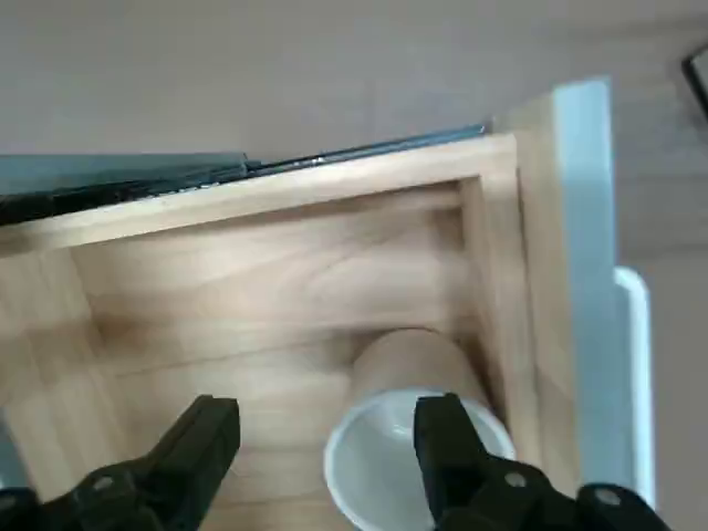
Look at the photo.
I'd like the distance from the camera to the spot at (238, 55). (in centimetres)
41.3 centimetres
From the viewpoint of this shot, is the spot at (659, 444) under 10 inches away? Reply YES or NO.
NO
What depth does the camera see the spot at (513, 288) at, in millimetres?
184 millimetres
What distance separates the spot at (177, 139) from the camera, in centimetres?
44.1 centimetres
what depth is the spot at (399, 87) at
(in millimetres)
406 millimetres
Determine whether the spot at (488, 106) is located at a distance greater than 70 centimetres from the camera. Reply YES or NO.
NO
